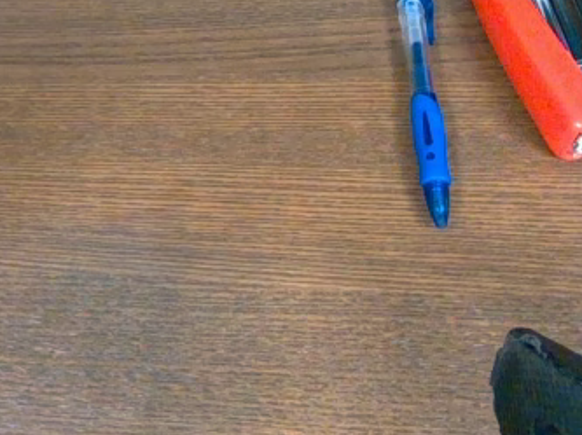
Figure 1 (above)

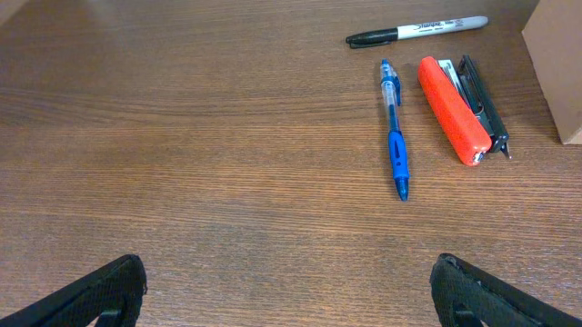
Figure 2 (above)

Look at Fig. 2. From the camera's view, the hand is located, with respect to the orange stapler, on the left.
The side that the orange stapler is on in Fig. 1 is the right.
